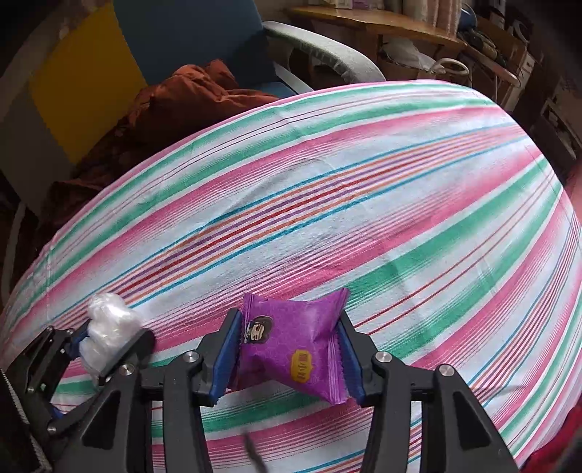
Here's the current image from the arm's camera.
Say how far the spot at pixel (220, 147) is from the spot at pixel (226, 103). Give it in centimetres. 7.5cm or so.
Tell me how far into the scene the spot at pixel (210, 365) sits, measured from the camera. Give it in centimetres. It's roughly 7.0cm from the lens.
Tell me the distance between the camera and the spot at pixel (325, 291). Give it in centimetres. The spot at pixel (325, 291) sits about 14.2cm away.
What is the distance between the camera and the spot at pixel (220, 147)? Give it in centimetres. It's about 19.8cm away.
